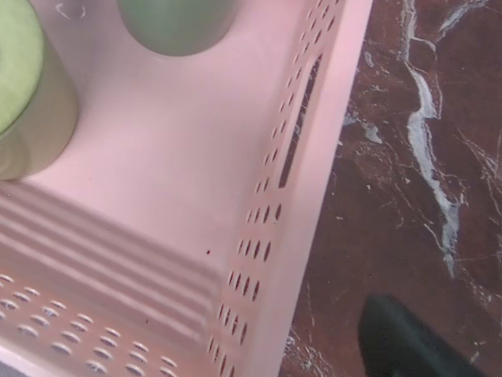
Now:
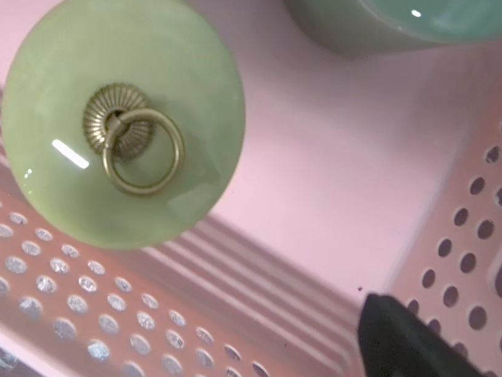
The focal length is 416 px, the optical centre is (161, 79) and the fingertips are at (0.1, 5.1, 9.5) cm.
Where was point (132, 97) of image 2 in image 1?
out of view
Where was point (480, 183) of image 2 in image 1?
[275, 130]
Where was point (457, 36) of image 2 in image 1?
out of view
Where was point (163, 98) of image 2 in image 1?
out of view
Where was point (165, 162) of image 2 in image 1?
out of view
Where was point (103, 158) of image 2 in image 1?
out of view
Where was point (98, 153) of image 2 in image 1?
out of view
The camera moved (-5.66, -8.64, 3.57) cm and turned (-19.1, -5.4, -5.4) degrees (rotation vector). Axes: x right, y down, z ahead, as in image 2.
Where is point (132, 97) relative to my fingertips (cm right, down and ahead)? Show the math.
Same point in image 1: out of view, so can't triangulate
Depth by eye ~ 12.4 cm
Right of the camera = (x - centre x) * depth / focal length = (132 - 161) * 12.4 / 416 = -0.9 cm
Down from the camera = (y - centre y) * depth / focal length = (97 - 79) * 12.4 / 416 = 0.5 cm
Offset = (right, down, depth) - fingertips = (-0.9, 0.5, 12.4) - (0.1, 5.1, 9.5) = (-1.0, -4.6, 2.9) cm
Would closing now pinch that exact spot? no
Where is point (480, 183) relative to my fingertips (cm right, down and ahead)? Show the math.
Same point in image 1: (275, 130)
Lens distortion: small
With the camera's turn undone = (275, 130) rotated by (19.1, 5.4, 5.4) degrees = (321, 2)
Parallax in y = 2 - 183 = -181 px
Pixels from centre = 2 - 79 = -77 px
Depth = (focal length * move down - pixels from centre * move ahead) / parallax = (416 * (-8.64) - (-77) * 3.57) / (-181) = (-3594.24 - (-274.89)) / (-181) = -3319.35 / (-181) = 18.3 cm
Right of the camera ~ 14.1 cm
Down from the camera ~ 4.3 cm
Offset = (right, down, depth) - fingertips = (14.1, 4.3, 18.3) - (0.1, 5.1, 9.5) = (14.0, -0.8, 8.8) cm
Would closing now pinch that exact spot? no
